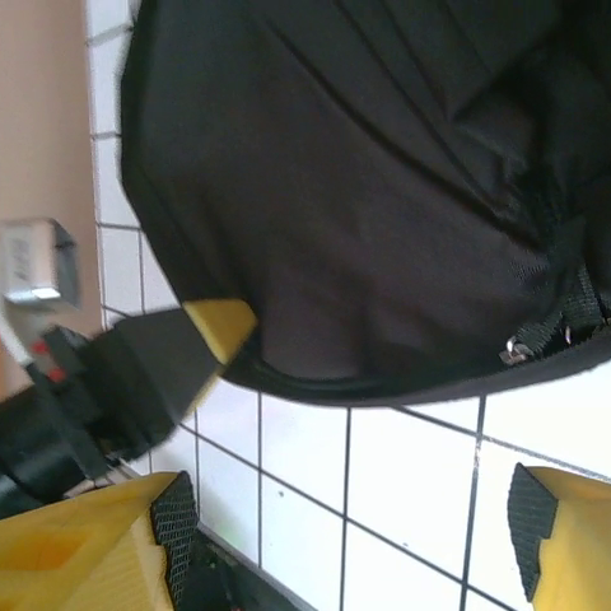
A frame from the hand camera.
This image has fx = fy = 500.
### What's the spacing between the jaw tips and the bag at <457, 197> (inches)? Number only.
6

